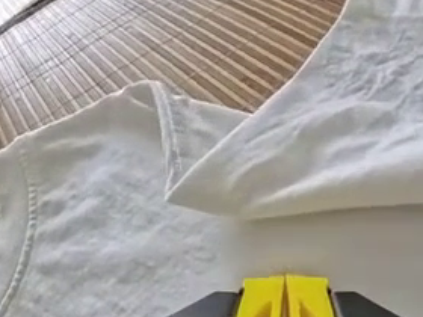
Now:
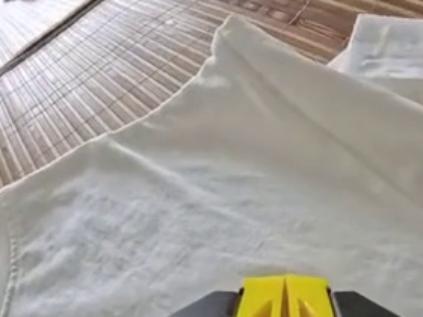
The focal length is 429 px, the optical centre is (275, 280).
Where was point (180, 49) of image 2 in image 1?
[205, 12]
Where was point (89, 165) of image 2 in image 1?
[114, 120]
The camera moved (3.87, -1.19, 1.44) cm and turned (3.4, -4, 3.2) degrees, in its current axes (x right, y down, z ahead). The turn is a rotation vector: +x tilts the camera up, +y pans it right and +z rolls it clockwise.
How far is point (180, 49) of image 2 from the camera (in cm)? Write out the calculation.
Same point in image 1: (205, 12)
Lens distortion: too large to triangulate
Estimated depth: about 41.3 cm
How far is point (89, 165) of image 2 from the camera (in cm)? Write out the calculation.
Same point in image 1: (114, 120)
Lens distortion: too large to triangulate
Estimated depth: about 34.4 cm
